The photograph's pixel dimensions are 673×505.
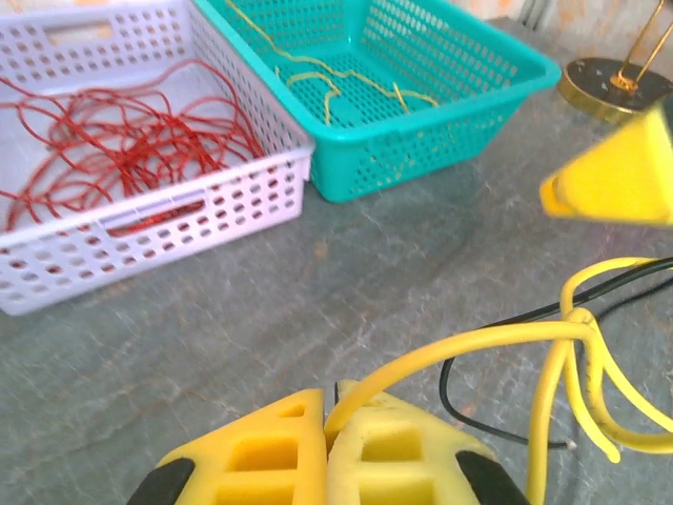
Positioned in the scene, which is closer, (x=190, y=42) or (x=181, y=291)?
(x=181, y=291)

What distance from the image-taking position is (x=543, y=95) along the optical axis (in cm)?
55.7

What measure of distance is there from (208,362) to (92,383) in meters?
0.075

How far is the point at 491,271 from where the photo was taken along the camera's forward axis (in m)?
0.352

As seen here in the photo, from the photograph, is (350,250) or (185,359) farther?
(350,250)

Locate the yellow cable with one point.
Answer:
(505, 342)

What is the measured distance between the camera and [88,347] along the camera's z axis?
0.285m

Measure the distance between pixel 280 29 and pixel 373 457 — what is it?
579 millimetres

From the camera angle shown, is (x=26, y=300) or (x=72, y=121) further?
(x=72, y=121)

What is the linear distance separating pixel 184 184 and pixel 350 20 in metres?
0.430

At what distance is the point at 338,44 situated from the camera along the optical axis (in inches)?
23.14

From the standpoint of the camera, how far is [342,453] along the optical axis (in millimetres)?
64

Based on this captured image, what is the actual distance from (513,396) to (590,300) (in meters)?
0.120

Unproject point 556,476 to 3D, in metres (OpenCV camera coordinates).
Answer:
(0.139, 0.137, 0.252)

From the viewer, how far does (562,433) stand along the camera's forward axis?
268 mm

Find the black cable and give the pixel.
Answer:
[494,430]

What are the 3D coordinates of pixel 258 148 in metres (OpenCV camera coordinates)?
(-0.073, -0.104, 0.411)

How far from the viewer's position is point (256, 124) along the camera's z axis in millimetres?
405

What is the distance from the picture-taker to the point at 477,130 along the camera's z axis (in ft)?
1.289
